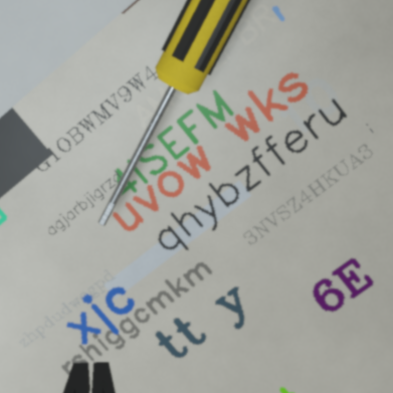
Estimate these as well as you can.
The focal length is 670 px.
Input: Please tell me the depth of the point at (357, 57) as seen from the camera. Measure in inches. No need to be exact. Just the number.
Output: 10
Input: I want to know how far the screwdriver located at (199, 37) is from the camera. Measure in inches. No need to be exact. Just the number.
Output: 9
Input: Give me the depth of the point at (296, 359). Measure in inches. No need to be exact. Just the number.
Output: 11
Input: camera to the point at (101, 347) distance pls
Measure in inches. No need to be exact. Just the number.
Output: 11
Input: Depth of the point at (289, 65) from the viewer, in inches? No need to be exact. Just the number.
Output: 10
